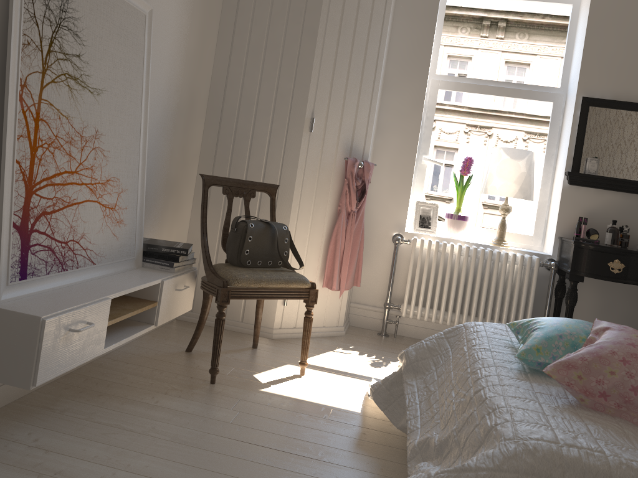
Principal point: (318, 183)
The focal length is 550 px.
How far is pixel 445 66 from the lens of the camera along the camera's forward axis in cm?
398

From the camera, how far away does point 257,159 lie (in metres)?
3.24

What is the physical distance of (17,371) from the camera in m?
1.56

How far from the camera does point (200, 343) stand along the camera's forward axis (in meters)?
2.92

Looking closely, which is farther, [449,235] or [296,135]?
[449,235]

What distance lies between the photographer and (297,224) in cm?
323

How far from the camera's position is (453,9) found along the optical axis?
3980mm

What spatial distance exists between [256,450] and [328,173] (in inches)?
69.3

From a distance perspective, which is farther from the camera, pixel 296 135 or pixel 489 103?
pixel 489 103

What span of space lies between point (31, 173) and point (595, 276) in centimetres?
289

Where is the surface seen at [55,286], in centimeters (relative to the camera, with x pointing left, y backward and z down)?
(89, -186, 35)

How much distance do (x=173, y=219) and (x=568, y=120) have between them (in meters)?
2.61

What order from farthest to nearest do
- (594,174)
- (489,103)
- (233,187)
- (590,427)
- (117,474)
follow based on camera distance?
(489,103)
(594,174)
(233,187)
(117,474)
(590,427)

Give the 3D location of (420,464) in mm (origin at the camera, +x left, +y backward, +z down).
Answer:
(-257, -1397, 715)

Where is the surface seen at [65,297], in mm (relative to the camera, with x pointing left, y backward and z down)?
(822, -1779, 370)

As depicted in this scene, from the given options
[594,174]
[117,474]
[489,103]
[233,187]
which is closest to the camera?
[117,474]

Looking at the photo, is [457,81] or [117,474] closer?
[117,474]

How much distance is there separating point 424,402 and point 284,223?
158 centimetres

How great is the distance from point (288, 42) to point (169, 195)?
3.68ft

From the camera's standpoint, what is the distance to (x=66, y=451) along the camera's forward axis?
1.69 metres

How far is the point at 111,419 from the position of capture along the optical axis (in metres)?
1.94

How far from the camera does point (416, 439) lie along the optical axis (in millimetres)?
1587

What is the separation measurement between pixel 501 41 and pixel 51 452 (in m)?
3.59
